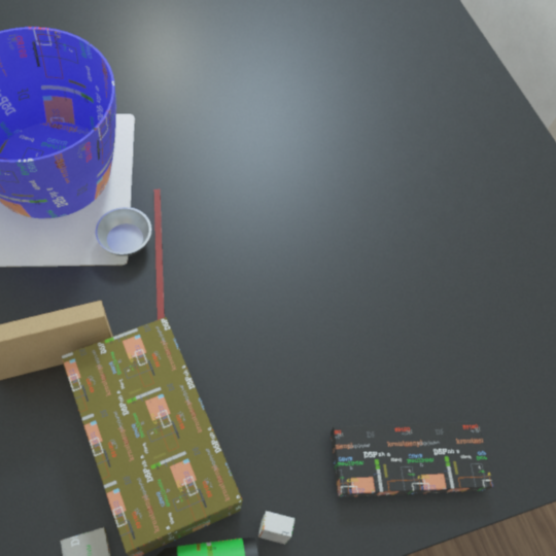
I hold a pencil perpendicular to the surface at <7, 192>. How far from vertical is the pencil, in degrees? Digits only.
81
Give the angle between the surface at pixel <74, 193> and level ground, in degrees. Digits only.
79
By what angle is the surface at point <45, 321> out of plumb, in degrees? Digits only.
90
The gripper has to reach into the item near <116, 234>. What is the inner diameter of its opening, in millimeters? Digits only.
76
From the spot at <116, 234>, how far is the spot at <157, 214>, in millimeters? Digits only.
70
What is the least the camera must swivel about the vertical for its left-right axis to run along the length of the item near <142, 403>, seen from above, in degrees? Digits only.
65
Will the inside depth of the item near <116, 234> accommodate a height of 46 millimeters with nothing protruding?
no
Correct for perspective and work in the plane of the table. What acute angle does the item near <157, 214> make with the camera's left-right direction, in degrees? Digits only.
84
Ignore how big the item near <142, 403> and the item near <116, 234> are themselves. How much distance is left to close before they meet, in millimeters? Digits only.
134
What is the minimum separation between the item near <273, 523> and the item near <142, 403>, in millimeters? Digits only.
29
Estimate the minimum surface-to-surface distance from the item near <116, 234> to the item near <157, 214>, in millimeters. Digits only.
14
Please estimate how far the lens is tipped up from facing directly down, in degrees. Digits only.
29
